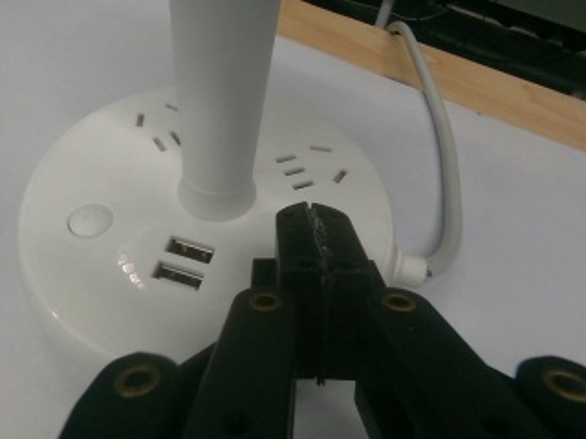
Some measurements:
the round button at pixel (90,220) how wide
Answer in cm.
1.2 cm
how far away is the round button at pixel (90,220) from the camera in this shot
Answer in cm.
11.5 cm
